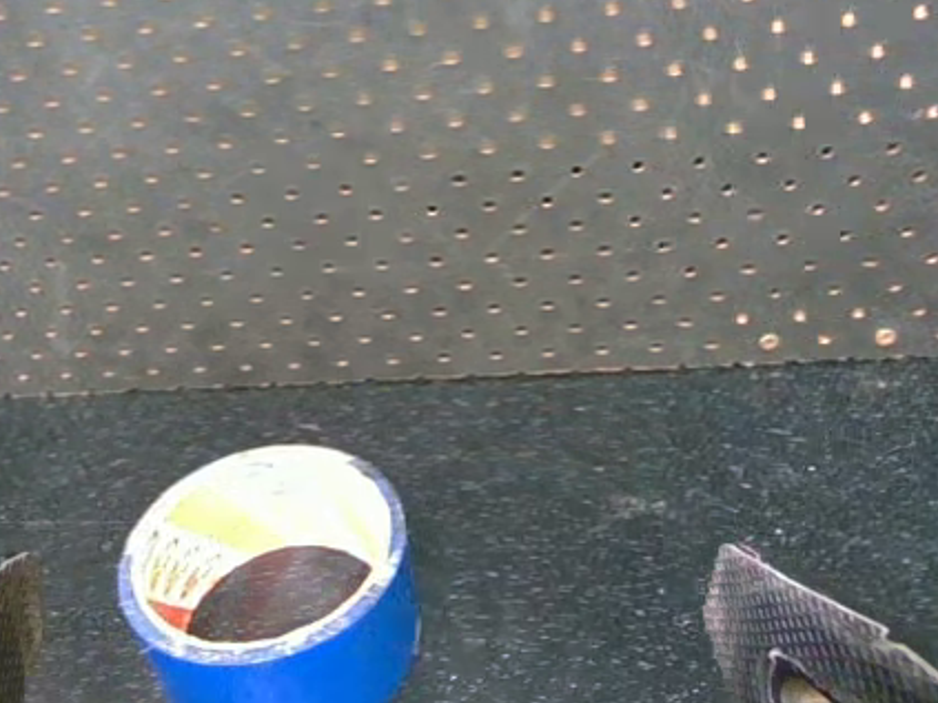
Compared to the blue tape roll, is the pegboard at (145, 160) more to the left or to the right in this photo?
left
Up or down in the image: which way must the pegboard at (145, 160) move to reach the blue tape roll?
down
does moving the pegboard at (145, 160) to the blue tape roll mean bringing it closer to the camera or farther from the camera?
closer
